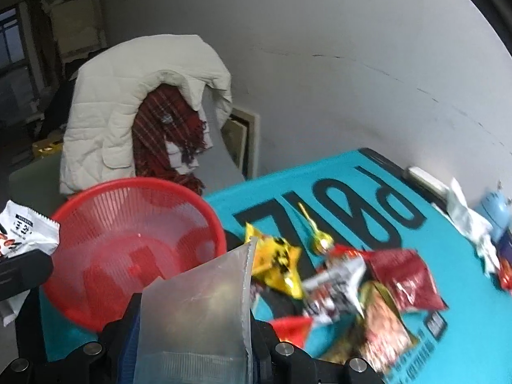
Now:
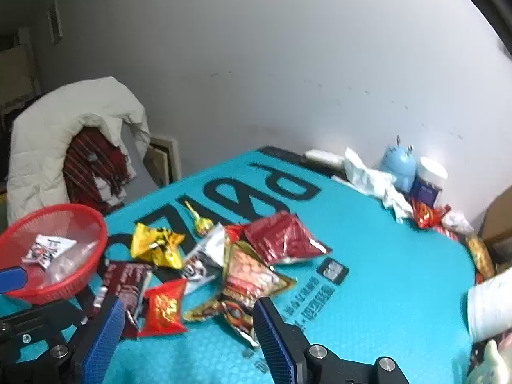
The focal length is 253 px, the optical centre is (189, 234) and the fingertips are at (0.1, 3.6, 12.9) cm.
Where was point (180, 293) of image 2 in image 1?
[304, 337]
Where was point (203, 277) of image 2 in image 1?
[330, 319]
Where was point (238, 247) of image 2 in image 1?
[378, 292]
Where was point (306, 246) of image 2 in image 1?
[429, 297]
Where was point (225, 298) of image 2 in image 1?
[356, 356]
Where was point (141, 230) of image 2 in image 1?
[252, 234]
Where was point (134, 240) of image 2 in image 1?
[254, 254]
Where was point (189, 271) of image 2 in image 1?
[314, 308]
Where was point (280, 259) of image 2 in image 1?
[405, 308]
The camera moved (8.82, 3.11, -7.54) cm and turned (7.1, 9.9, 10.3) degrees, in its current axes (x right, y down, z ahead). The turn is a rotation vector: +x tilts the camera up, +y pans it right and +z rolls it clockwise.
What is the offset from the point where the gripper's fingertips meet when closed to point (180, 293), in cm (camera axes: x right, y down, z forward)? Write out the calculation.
Match in image 1: (304, 337)
Lens distortion: too large to triangulate
Depth by eye ≈ 25.9 cm
Right of the camera = (x − centre x) × depth / focal length = (180 − 189) × 25.9 / 253 = -0.9 cm
Down from the camera = (y − centre y) × depth / focal length = (293 − 234) × 25.9 / 253 = 6.0 cm
From the fingertips = (right, down, depth) − fingertips = (-0.9, 6.0, 25.9) − (0.1, 3.6, 12.9) = (-1.0, 2.4, 13.0) cm
Is that point where the fingertips would close? no
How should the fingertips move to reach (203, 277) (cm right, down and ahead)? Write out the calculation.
Match in image 1: (330, 319)
Lens distortion: too large to triangulate
Depth by eye ≈ 27.5 cm
Right of the camera = (x − centre x) × depth / focal length = (203 − 189) × 27.5 / 253 = 1.5 cm
Down from the camera = (y − centre y) × depth / focal length = (277 − 234) × 27.5 / 253 = 4.7 cm
From the fingertips = (right, down, depth) − fingertips = (1.5, 4.7, 27.5) − (0.1, 3.6, 12.9) = (1.4, 1.1, 14.6) cm
Is that point where the fingertips would close? no
